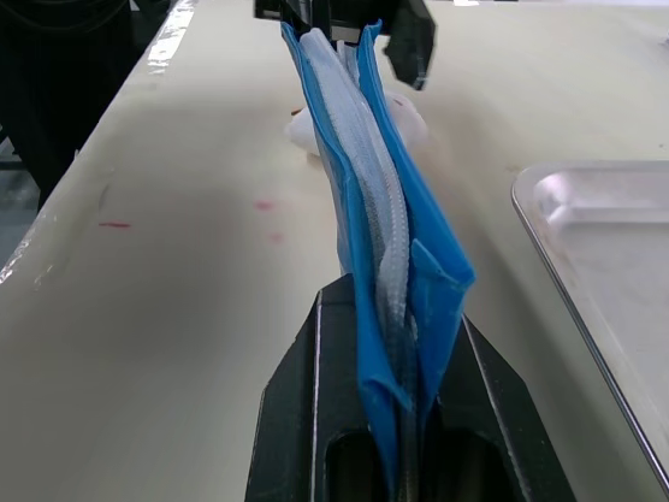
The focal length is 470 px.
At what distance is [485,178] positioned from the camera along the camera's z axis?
0.295 meters

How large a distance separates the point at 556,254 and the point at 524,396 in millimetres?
178

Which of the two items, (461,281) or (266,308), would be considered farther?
(266,308)

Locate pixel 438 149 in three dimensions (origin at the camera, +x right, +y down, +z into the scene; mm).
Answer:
(71, -69, 321)

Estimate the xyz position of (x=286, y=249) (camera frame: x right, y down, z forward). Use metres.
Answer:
(-0.025, -0.001, 0.246)

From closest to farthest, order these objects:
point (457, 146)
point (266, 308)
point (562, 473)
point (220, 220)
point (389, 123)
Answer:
point (562, 473) → point (389, 123) → point (266, 308) → point (220, 220) → point (457, 146)

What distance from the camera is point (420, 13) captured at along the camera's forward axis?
0.201 meters

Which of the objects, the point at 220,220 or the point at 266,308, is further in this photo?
the point at 220,220

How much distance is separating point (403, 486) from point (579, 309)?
16.5 centimetres

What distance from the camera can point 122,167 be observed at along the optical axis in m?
0.304

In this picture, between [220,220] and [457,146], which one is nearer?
[220,220]

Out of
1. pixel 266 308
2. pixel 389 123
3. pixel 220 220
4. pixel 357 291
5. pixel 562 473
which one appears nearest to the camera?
pixel 562 473

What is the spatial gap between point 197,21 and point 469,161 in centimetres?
41.7

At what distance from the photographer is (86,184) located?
288 mm

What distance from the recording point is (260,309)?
213 millimetres

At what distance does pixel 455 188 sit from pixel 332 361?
0.237 meters

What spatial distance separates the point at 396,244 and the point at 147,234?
0.209 metres

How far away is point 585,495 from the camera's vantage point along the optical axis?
151 mm

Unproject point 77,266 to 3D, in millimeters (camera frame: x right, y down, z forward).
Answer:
(-129, 8, 233)

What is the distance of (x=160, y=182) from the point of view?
29.1cm

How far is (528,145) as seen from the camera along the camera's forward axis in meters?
0.335

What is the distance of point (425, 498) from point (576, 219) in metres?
0.245

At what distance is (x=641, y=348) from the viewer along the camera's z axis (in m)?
0.202
